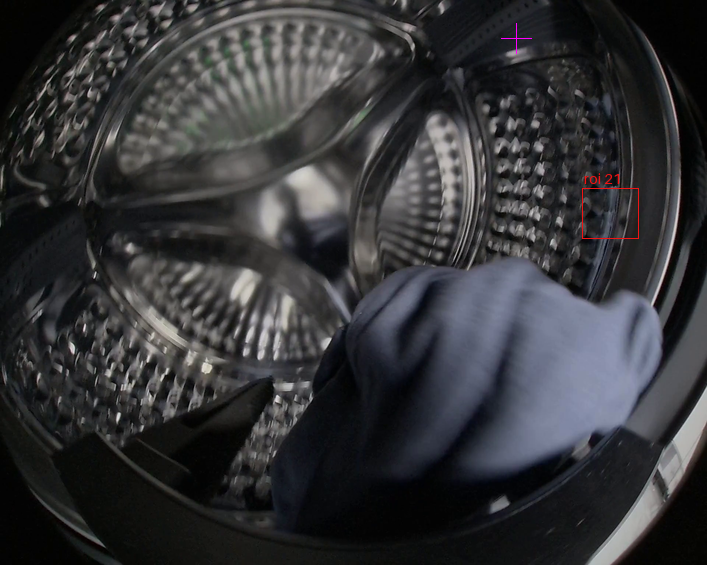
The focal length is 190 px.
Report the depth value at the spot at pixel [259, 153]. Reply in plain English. 12.9 cm, roughly.
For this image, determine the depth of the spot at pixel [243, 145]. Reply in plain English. Somewhere near 12.4 cm.
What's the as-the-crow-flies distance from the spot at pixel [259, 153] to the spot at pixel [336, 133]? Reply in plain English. I get 6.7 cm.
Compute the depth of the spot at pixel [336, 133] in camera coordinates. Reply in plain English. 13.7 cm.
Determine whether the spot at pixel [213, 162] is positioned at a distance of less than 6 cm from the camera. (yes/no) no
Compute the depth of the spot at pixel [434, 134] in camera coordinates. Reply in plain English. About 18.3 cm.
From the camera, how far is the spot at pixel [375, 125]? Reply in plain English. 14.6 cm, roughly.
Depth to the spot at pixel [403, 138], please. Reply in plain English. About 16.2 cm.
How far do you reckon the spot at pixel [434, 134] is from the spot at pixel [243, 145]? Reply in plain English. I'd say 20.7 cm.
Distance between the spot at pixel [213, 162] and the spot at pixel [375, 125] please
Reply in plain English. Around 14.8 cm, point to point.
